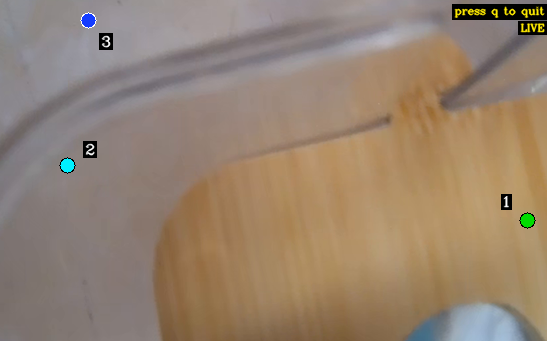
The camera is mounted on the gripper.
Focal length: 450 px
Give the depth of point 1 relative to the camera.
Approx. 7.5 cm.
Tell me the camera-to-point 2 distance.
Approx. 15.9 cm.
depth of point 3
Approx. 16.2 cm.
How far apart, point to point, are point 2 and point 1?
Approx. 14.2 cm.
